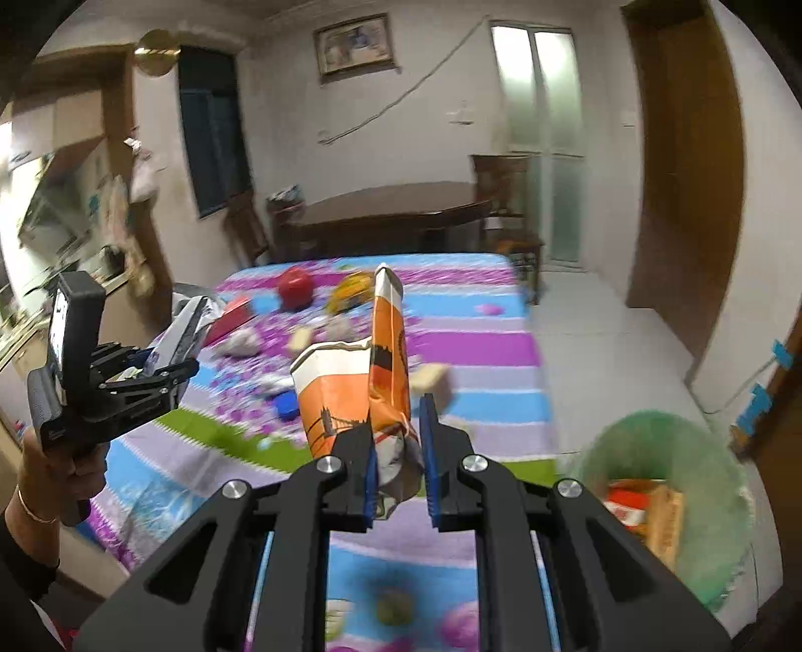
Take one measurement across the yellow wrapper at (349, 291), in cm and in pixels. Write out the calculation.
Physical span ≈ 5.4 cm
Edges: (343, 279), (356, 306)
Span in pixels = √((356 - 343)² + (306 - 279)²) = 30 px
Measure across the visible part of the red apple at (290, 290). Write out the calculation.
Physical span ≈ 7.4 cm
Edges: (277, 293), (316, 285)
Span in pixels = √((316 - 277)² + (293 - 285)²) = 40 px
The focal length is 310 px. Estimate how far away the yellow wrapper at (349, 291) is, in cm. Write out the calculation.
Distance = focal length × physical span / span in pixels = 310 × 5.4 / 30 = 55.8 cm
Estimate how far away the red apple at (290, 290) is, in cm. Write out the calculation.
Distance = focal length × physical span / span in pixels = 310 × 7.4 / 40 = 57.4 cm
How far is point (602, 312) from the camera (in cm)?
163.4
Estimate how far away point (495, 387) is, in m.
0.334
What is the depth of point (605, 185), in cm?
173.5
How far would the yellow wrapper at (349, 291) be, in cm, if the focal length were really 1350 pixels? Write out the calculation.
Distance = focal length × physical span / span in pixels = 1350 × 5.4 / 30 = 243.0 cm
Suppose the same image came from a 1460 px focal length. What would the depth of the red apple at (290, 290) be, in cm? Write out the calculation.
Distance = focal length × physical span / span in pixels = 1460 × 7.4 / 40 = 270.1 cm
